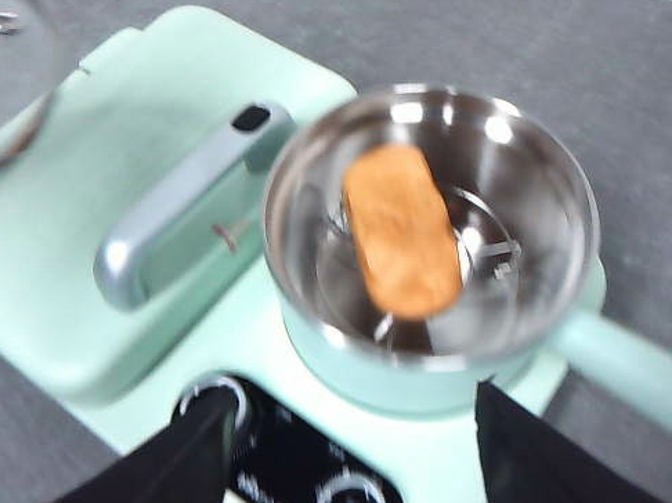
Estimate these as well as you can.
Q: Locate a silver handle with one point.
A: (181,207)
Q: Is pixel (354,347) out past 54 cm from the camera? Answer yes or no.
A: no
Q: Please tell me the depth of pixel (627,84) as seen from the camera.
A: 51.8 cm
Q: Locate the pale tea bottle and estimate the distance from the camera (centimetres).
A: no pale tea bottle in view
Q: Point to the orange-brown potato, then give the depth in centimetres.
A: (401,231), 28.7 cm
